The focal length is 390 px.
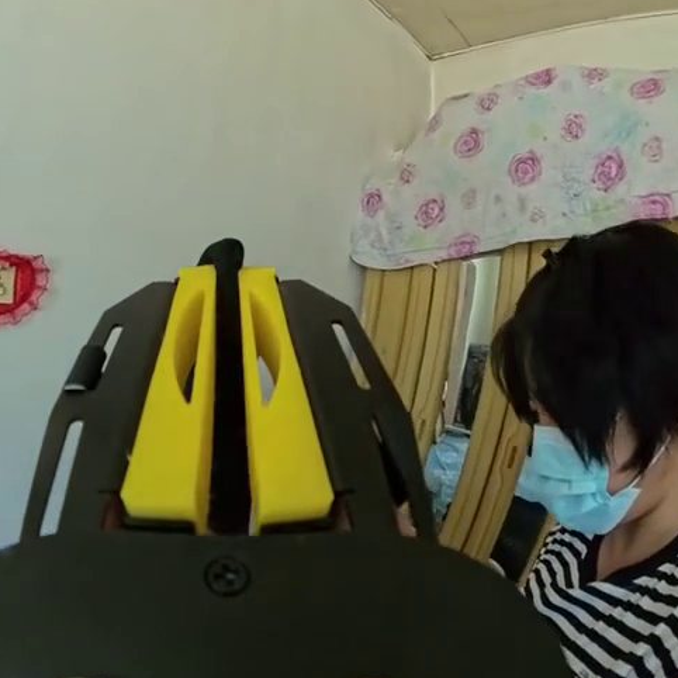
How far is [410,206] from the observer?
7.292 ft

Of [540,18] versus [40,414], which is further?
[540,18]

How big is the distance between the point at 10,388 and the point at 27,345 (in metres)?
0.18

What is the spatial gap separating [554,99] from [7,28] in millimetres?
2441

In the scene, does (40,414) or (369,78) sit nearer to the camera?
(40,414)

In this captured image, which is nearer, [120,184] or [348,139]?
[120,184]

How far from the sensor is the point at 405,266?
87.81 inches

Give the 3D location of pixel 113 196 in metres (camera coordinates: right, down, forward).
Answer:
(-0.849, -0.540, 1.264)

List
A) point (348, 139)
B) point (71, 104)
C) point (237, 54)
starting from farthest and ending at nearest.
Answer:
point (348, 139), point (237, 54), point (71, 104)

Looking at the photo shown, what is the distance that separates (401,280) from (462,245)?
0.41m

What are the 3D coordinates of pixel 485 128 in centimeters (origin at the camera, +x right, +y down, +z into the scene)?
(86.1, -108.6, 193.2)

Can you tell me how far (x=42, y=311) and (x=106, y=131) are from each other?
74.5 cm

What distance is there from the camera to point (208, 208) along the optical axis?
1611 millimetres

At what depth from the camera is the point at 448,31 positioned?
265.7cm

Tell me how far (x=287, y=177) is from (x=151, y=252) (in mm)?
859

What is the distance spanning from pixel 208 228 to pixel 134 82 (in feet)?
2.37

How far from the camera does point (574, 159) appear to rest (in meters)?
1.59

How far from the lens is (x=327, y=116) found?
6.850 ft

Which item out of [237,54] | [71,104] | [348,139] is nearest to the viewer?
[71,104]

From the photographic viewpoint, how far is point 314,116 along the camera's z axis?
201.2 cm

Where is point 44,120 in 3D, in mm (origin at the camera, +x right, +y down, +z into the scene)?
(-1019, -773, 983)

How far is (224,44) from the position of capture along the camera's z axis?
58.43 inches

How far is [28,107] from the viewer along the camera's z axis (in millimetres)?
925
